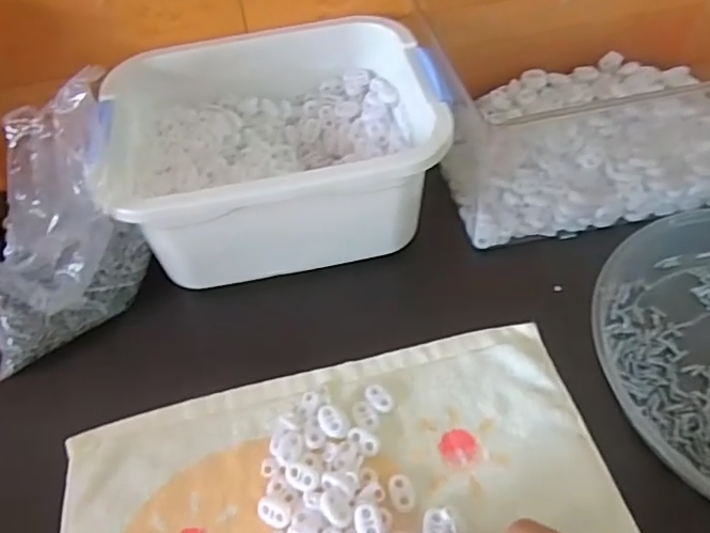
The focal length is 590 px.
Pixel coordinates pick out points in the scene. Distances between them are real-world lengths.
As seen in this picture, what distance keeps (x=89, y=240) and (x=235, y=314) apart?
14.0 cm

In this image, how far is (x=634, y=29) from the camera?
61.6 cm

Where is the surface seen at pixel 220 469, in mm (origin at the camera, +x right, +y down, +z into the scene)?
(-88, 131, 387)

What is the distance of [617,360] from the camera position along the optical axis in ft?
1.378

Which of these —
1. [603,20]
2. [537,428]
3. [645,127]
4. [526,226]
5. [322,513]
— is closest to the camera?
[322,513]

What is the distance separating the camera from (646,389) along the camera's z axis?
40.9 centimetres

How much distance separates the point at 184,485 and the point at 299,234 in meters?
0.186

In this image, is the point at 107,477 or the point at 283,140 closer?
the point at 107,477

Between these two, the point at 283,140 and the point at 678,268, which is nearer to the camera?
the point at 678,268

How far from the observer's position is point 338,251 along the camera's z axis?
458mm

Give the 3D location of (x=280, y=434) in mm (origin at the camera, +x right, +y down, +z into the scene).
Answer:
(-50, 110, 394)

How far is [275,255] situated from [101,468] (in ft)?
0.619

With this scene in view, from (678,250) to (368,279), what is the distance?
23.9 cm

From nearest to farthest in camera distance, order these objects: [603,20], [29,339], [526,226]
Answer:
[29,339], [526,226], [603,20]

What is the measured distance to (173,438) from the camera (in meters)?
0.405

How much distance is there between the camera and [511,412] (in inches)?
15.81

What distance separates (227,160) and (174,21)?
0.413 ft

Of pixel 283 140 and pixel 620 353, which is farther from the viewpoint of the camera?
pixel 283 140

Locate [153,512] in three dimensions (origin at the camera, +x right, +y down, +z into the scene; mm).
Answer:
(-127, 154, 373)

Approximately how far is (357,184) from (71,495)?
0.277m

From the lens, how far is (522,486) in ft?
1.227

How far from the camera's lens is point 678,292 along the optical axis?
1.497 ft

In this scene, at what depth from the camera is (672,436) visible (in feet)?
1.274
